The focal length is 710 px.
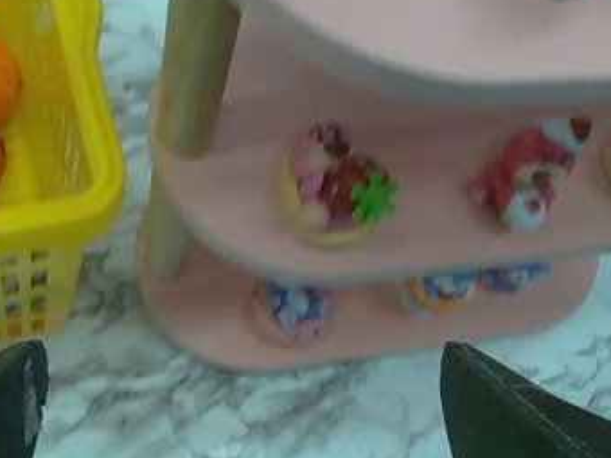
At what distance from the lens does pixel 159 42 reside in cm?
63.9

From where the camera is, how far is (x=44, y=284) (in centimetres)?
38.6

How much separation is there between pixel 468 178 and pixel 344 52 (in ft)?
0.69

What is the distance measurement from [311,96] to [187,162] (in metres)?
0.09

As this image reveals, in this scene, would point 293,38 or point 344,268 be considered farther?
point 344,268

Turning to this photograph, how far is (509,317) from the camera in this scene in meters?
0.57

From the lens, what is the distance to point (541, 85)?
229 mm

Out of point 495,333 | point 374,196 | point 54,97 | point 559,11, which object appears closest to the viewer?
point 559,11

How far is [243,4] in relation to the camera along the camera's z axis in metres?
0.22

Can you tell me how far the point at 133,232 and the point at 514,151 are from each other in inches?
12.04

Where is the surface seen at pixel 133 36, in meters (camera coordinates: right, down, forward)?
(-0.155, -0.172, 0.636)

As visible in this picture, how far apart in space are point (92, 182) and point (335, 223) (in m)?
0.12

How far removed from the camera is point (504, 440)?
109 mm

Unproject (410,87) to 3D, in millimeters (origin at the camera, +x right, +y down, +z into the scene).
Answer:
(32, -44, 223)

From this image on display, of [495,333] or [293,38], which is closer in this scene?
[293,38]

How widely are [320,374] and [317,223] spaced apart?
0.23 metres

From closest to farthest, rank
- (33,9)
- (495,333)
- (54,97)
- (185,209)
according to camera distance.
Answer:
1. (185,209)
2. (54,97)
3. (33,9)
4. (495,333)

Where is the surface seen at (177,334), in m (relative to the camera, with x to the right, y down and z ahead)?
(-0.092, 0.075, 0.494)

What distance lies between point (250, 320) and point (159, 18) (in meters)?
0.31

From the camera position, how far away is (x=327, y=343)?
520mm

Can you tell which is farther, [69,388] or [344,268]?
[69,388]

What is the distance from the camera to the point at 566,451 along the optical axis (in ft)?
0.28

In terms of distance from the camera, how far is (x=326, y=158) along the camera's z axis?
34.3 cm
